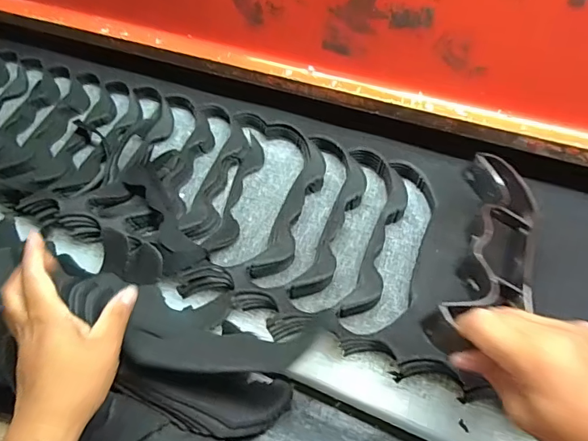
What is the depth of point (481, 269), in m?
0.364
